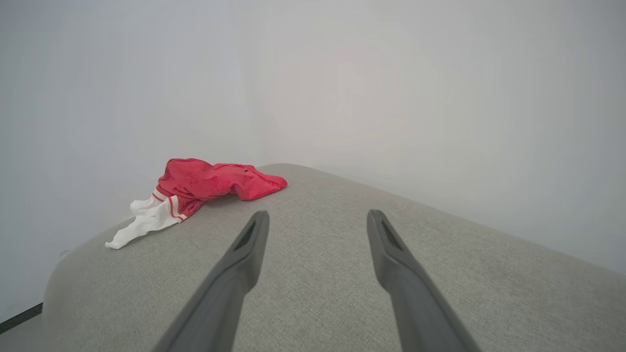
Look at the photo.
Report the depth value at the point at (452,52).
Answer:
16.7 inches
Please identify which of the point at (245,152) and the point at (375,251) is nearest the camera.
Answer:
The point at (375,251)
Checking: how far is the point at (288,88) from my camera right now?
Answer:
29.3 inches
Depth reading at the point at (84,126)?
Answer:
26.3 inches
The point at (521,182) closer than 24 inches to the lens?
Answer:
Yes
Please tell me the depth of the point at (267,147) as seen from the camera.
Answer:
37.6 inches
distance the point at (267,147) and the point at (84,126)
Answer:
21.8 inches
